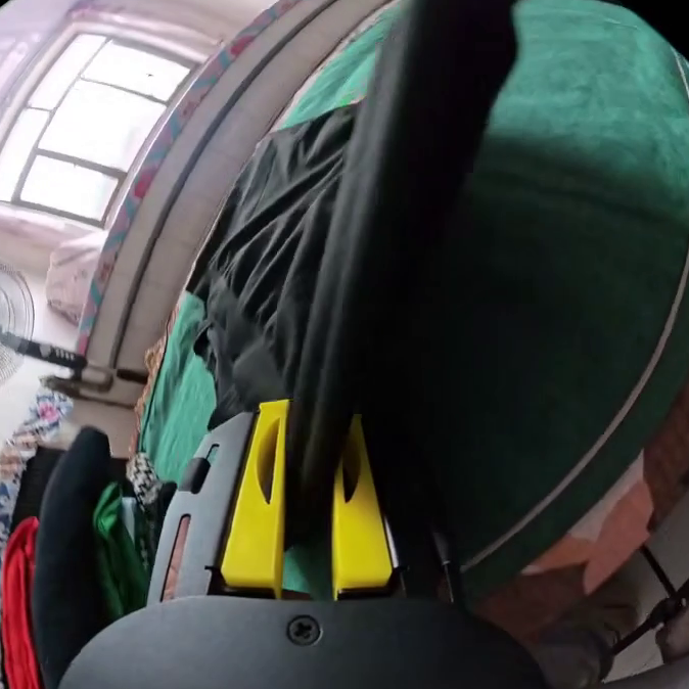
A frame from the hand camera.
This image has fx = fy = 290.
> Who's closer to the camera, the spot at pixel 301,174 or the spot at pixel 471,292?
The spot at pixel 471,292, I think.
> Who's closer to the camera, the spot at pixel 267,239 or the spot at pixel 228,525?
The spot at pixel 228,525, I think.
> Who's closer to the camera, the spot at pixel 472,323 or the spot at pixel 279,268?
The spot at pixel 472,323, I think.
